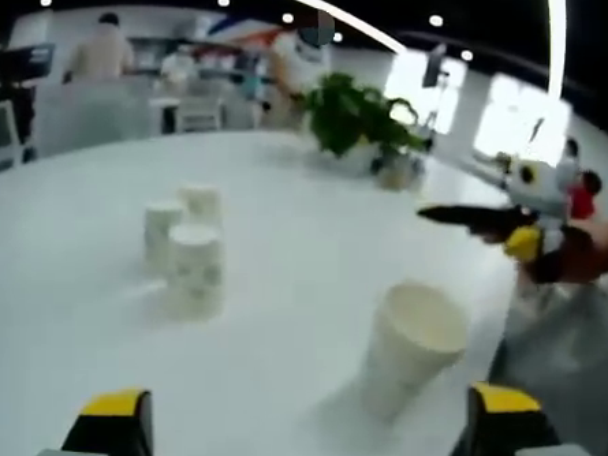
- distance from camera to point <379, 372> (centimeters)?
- 19.3 cm.
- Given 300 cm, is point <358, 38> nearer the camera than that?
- No.
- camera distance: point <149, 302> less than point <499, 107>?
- Yes.
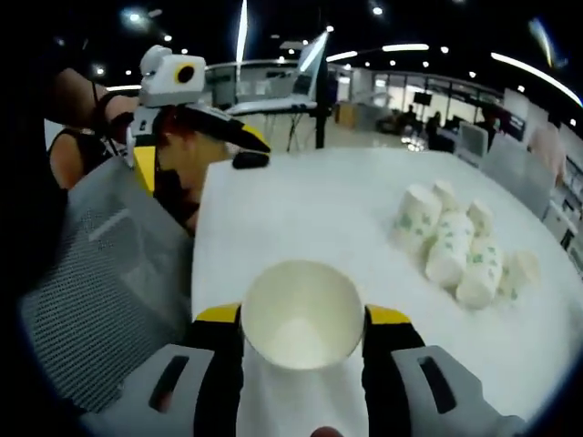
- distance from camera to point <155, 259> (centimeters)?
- 18.2 cm.
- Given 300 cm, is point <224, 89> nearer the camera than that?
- No.
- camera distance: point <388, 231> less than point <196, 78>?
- No.
